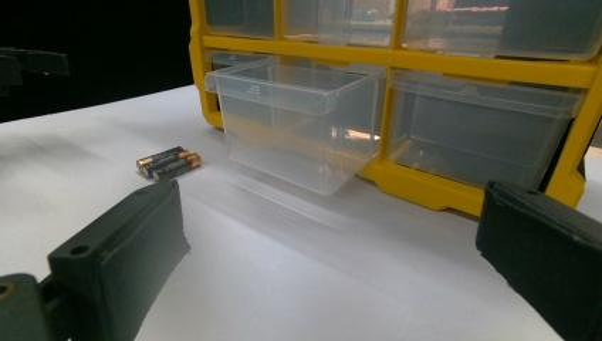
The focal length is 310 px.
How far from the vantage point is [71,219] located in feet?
0.81

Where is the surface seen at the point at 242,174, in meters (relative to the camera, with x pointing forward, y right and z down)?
(0.312, -0.059, 0.004)

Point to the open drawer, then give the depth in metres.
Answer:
[298,120], 0.216 metres

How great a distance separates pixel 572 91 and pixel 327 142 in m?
0.15

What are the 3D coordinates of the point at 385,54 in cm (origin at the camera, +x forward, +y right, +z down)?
(23.9, 6.6, -9.0)

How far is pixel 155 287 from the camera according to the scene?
77 mm

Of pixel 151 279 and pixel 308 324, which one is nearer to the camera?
pixel 151 279

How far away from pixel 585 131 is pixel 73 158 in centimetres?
45.5

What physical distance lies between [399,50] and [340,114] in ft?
0.26

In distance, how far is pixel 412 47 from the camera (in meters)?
0.23

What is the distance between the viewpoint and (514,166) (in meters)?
0.21

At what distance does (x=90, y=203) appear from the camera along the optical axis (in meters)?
0.27

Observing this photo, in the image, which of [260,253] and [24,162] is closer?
[260,253]

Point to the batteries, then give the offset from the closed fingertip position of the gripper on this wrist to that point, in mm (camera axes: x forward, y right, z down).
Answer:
[169,162], offset (197, -140, -14)

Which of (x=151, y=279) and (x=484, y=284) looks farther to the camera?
(x=484, y=284)

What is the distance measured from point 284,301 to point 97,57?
0.81m

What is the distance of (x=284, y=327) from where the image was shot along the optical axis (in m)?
0.16

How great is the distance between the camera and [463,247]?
0.21m

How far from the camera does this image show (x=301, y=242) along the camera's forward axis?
0.22m
